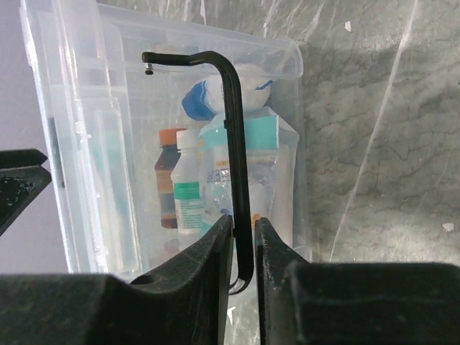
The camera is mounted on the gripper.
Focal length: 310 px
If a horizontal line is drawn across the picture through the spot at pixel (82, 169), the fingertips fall below it.
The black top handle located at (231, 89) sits 61 mm from the gripper's fingertips.
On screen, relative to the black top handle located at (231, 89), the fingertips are lower.
